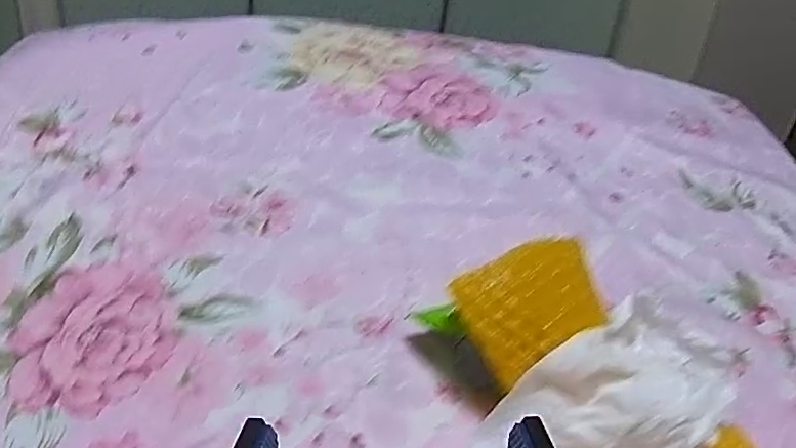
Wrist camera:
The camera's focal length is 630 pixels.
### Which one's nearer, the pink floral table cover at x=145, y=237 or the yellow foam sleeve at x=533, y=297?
the yellow foam sleeve

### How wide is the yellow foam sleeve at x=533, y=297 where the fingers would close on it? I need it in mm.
38 mm

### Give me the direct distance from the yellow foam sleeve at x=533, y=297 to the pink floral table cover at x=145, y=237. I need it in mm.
179 mm

